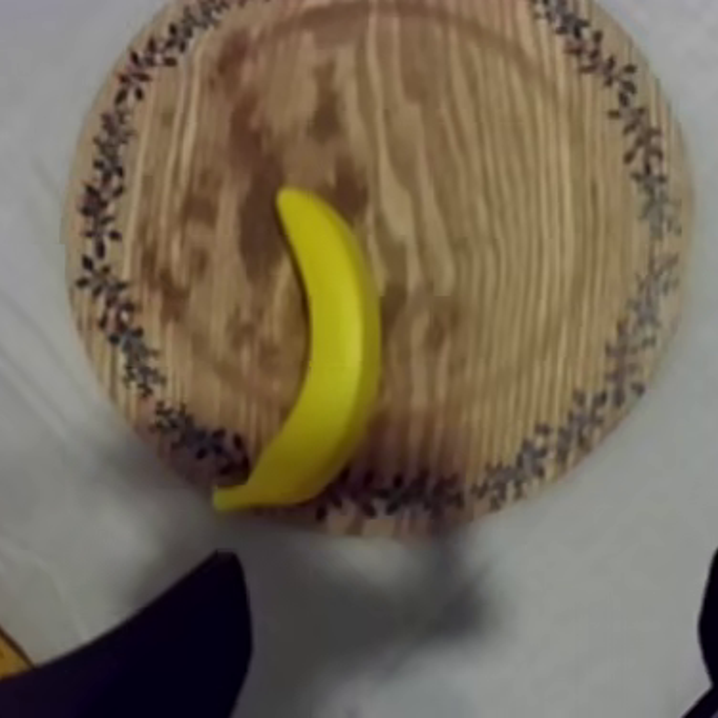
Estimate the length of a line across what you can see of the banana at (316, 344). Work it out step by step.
True size: about 14.2 cm
Opposite edges: (283, 504), (343, 222)
Size in the image = sqrt((343 - 283)^2 + (504 - 222)^2) = 288 px
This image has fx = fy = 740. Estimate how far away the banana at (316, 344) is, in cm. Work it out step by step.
Distance = focal length * true size / size in the image = 740 * 14.2 / 288 = 36.5 cm
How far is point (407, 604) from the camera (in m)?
0.371
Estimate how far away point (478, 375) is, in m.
0.366
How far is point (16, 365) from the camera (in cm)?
36.5
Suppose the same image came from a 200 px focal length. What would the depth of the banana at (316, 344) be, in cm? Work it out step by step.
Distance = focal length * true size / size in the image = 200 * 14.2 / 288 = 9.9 cm
